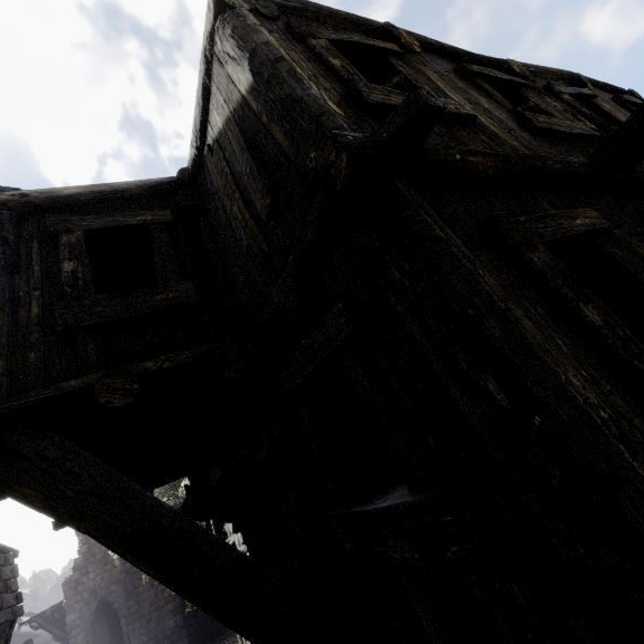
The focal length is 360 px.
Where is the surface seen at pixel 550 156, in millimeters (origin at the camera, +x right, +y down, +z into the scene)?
(1859, -1346, 3061)

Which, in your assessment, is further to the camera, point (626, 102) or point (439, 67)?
point (626, 102)

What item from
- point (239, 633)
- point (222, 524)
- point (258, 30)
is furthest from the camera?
point (222, 524)

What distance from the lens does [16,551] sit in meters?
12.3

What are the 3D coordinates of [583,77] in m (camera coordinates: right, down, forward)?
(4.42, -4.15, 6.44)

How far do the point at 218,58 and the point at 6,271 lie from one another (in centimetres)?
285

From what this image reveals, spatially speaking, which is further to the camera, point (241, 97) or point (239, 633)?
point (241, 97)

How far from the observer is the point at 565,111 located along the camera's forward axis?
5114 mm

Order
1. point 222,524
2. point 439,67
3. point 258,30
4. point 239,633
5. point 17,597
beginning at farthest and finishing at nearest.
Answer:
point 17,597 > point 222,524 > point 439,67 > point 258,30 > point 239,633

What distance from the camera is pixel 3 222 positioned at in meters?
3.60

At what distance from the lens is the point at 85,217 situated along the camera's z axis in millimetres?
4042

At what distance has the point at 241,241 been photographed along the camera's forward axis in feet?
11.6

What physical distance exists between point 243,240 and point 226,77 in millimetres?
1446

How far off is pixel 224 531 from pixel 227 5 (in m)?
7.45

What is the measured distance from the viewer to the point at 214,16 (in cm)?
322

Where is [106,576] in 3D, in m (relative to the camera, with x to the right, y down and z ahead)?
(-13.88, 16.33, 21.73)

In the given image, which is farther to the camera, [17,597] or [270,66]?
[17,597]

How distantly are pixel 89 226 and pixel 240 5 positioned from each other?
8.74 feet

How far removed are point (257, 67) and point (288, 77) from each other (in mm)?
389

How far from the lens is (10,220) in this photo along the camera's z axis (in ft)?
12.0

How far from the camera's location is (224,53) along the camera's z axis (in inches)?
125

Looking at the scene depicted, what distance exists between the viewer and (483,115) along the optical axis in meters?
3.76

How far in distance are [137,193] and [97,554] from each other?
27.3 meters
